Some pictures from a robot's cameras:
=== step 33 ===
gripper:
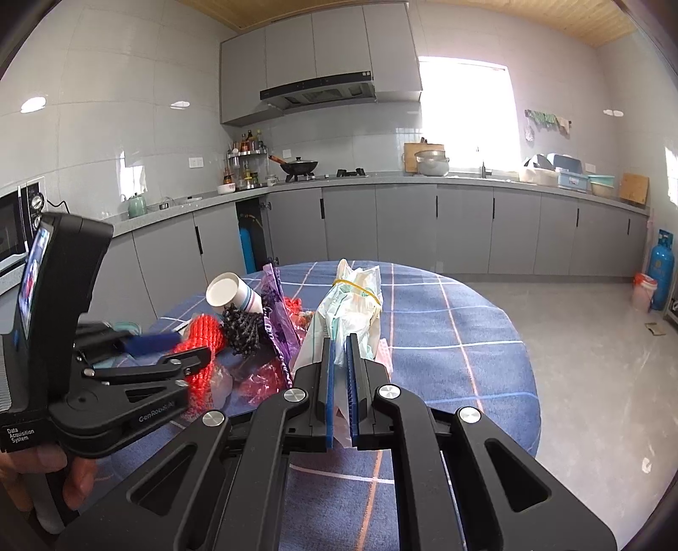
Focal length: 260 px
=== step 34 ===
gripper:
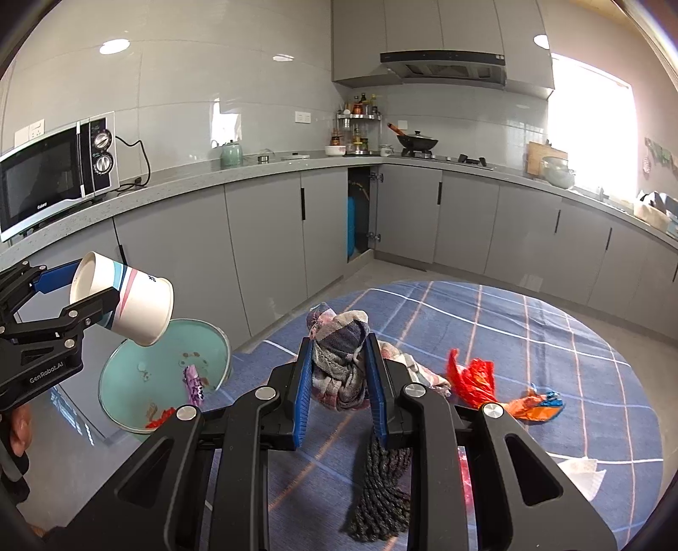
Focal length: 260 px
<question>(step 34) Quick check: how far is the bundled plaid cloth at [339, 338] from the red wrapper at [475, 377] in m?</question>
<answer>about 0.20 m</answer>
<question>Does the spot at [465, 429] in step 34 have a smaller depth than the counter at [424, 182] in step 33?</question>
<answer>yes</answer>
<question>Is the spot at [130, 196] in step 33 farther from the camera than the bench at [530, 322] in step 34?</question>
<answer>yes</answer>
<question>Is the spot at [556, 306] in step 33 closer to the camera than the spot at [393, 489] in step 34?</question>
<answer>no</answer>
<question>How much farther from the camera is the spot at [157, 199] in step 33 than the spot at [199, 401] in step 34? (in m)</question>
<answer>1.10 m</answer>
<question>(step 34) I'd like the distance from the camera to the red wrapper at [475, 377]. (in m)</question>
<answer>about 0.23 m</answer>
